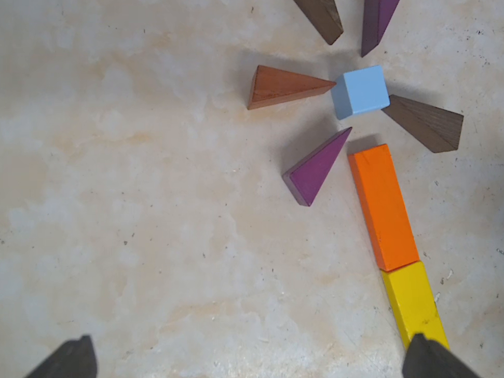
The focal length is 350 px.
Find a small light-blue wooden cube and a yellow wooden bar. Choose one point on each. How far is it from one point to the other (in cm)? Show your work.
Small light-blue wooden cube: pixel (359, 91), depth ≈ 25.3 cm
Yellow wooden bar: pixel (414, 304), depth ≈ 26.6 cm
Difference in the image plane ≈ 15.6 cm
Depth difference = 26.6 - 25.3 = 1.3 cm
Straight-line distance = sqrt(difference in the image plane^2 + depth difference^2) = sqrt(15.6^2 + 1.3^2) = 15.7 cm
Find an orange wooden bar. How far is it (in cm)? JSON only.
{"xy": [383, 206], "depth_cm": 26.7}
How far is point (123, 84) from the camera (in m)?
0.26
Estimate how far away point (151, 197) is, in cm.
26.2
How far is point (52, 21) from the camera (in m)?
0.26
